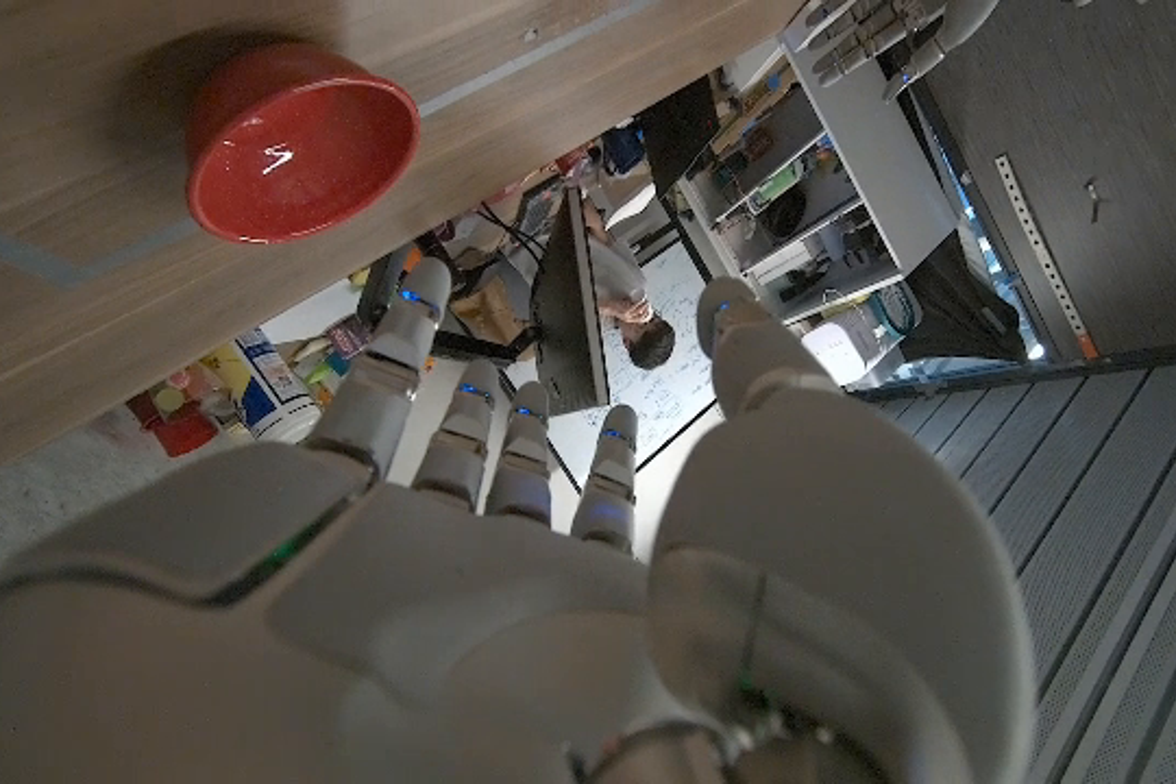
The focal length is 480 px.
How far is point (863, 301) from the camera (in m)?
2.24
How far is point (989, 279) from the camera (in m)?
2.24
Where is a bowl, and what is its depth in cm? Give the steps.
Location: (303, 129)
Opposite edges: (301, 44), (301, 236)
Apparent span = 236 - 44 = 192 px
Physical span ~ 14.0 cm
Depth = focal length * physical span / apparent span = 480 * 14.0 / 192 = 35.0 cm
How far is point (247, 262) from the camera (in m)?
0.48
